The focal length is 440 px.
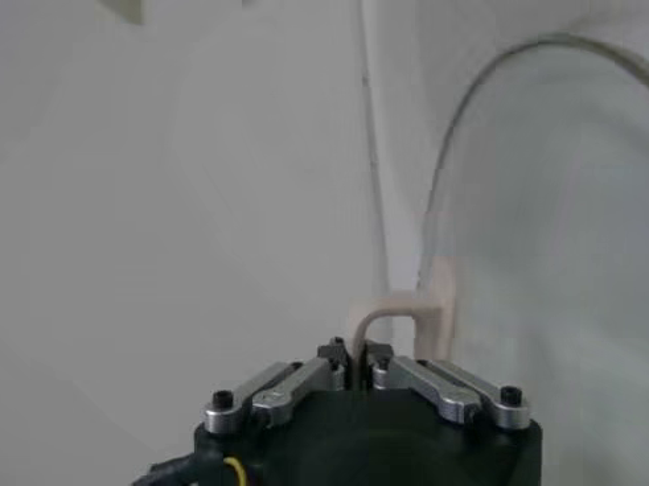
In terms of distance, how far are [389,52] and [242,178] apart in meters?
0.214

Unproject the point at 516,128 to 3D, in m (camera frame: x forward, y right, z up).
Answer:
(0.244, 0.109, 0.065)

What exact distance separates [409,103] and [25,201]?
426 mm

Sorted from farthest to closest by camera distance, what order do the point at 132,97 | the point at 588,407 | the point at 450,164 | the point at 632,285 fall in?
the point at 132,97
the point at 450,164
the point at 588,407
the point at 632,285

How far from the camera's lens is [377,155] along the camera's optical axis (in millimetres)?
508

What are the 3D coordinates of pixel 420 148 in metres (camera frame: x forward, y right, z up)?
(0.367, 0.082, 0.080)

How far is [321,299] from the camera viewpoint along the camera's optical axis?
0.557 meters

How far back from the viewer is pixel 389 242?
52.1cm

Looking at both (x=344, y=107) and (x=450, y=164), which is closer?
(x=450, y=164)

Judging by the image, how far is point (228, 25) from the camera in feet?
1.544

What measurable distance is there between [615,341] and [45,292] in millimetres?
558

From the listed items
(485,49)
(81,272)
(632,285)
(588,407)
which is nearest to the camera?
(632,285)

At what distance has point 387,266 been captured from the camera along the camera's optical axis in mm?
540

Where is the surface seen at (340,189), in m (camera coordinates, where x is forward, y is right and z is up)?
(0.528, 0.019, 0.065)

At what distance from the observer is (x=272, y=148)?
506mm

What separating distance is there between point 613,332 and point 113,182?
48.9 cm

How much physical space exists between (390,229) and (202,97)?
0.846ft

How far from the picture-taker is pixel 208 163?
0.501 m

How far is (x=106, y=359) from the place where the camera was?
1.763ft

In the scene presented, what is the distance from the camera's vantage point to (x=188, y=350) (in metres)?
0.549

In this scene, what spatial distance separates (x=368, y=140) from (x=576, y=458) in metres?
0.390

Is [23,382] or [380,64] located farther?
[23,382]

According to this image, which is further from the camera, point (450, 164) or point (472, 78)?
point (450, 164)
